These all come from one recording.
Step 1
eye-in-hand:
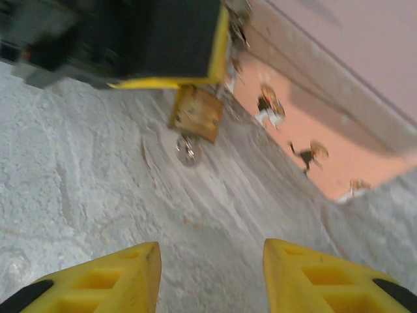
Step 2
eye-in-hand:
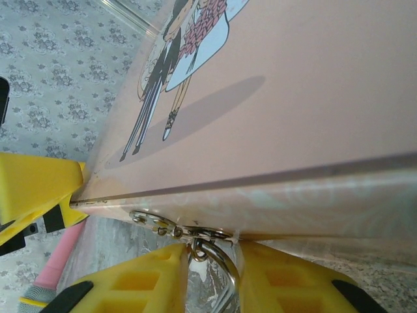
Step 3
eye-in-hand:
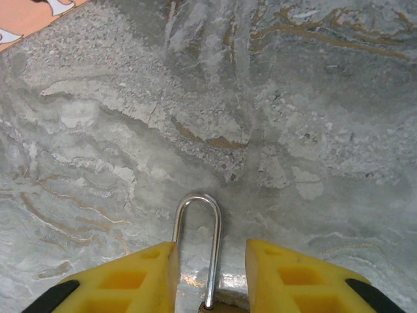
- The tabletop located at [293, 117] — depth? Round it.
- 5 inches
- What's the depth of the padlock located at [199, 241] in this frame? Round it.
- 5 inches
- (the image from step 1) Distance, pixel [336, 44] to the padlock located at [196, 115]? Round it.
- 3 inches
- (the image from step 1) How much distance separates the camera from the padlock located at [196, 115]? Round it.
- 5 inches
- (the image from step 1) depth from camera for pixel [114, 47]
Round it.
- 3 inches
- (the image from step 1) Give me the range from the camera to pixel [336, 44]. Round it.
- 5 inches
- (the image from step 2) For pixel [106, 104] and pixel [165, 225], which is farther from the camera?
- pixel [106, 104]
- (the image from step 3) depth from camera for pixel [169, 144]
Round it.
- 5 inches
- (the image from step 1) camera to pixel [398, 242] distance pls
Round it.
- 6 inches
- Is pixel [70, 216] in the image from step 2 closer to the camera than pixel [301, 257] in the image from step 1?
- no
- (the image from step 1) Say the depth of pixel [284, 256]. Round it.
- 3 inches
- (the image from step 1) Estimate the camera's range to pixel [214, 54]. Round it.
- 4 inches
